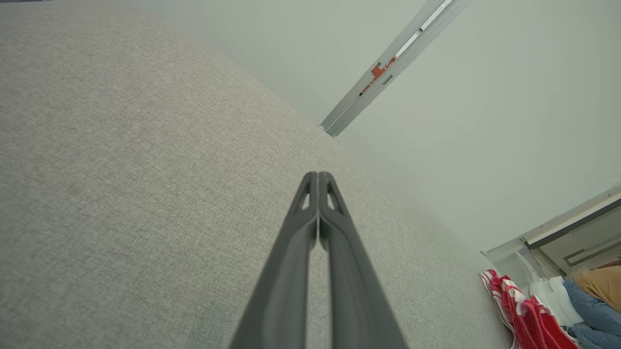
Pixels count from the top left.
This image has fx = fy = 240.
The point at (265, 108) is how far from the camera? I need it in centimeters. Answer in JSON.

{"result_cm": 36.0}

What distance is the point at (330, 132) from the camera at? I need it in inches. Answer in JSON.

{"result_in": 32.0}

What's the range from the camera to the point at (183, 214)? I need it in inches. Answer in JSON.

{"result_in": 7.2}

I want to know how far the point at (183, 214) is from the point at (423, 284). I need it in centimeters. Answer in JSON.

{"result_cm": 31.4}

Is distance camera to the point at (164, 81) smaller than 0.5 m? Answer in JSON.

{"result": true}

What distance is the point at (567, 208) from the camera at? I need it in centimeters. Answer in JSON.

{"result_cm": 90.2}

